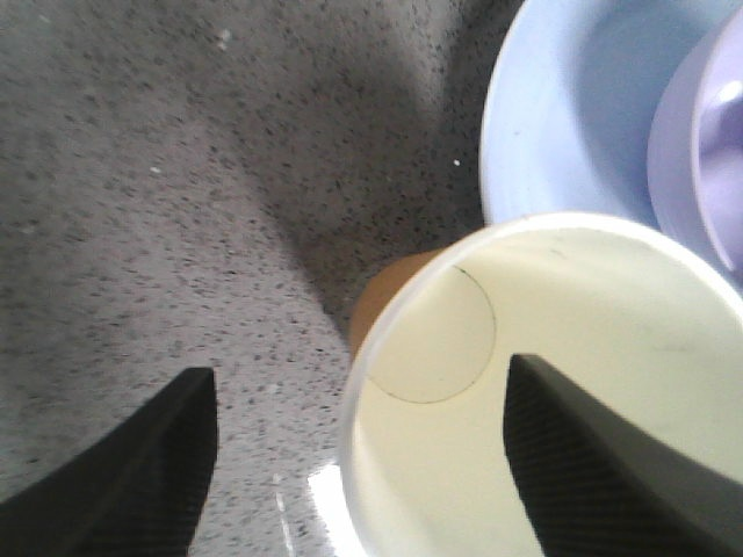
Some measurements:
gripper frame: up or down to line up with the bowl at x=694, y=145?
Up.
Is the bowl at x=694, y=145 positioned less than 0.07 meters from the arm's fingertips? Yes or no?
No.
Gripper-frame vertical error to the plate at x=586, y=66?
Up: 5.6 centimeters.
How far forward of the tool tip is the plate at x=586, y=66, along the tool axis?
About 14.6 centimeters.
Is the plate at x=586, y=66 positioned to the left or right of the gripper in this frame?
Right.
